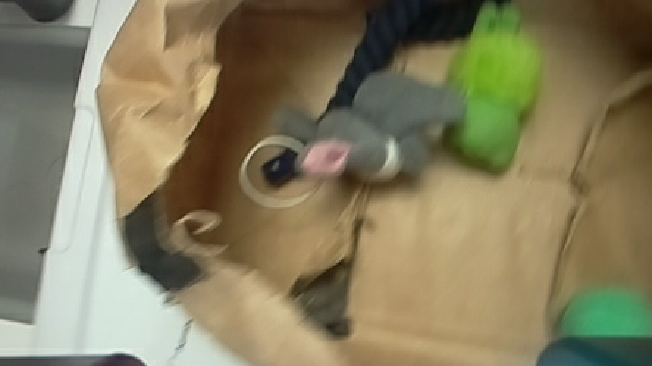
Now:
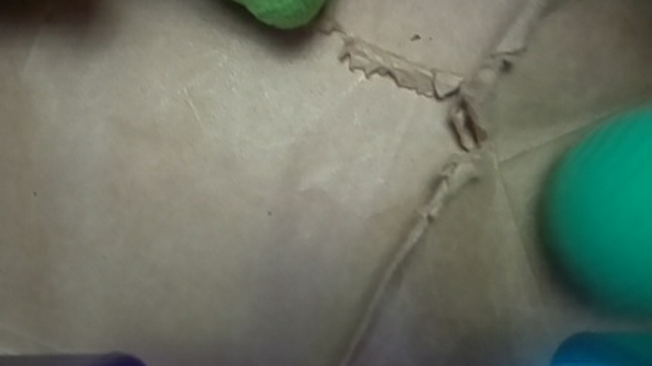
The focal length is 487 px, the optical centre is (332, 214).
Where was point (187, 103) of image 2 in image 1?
[460, 207]
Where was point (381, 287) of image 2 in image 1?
[562, 267]
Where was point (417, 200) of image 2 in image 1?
[565, 226]
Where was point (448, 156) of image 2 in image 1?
[574, 205]
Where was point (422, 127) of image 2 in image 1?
[560, 195]
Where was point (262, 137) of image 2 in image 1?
[494, 214]
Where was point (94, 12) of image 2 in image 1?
[413, 179]
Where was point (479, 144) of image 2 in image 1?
[586, 196]
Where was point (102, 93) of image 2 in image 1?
[424, 211]
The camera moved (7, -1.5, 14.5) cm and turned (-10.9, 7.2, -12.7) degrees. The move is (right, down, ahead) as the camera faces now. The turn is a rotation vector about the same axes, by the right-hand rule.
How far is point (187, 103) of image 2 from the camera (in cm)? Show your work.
Same point in image 1: (460, 207)
Lens distortion: small
Without the rotation = (460, 207) rotated by (10.9, -7.2, 12.7) degrees = (407, 137)
Parallax in x = 407 - 187 = 220 px
Pixels from centre = 407 - 332 = 75 px
Depth = (focal length · move right - pixels from centre · move ahead) / parallax = (487 · 7 - 75 · 14.5) / 220 = (3409 - 1087.5) / 220 = 2321.5 / 220 = 10.6 cm
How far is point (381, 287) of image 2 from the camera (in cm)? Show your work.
Same point in image 1: (562, 267)
Lens distortion: small
Without the rotation = (562, 267) rotated by (10.9, -7.2, 12.7) degrees = (483, 214)
Parallax in x = 483 - 381 = 102 px
Pixels from centre = 483 - 332 = 151 px
Depth = (focal length · move right - pixels from centre · move ahead) / parallax = (487 · 7 - 151 · 14.5) / 102 = (3409 - 2189.5) / 102 = 1219.5 / 102 = 12.0 cm
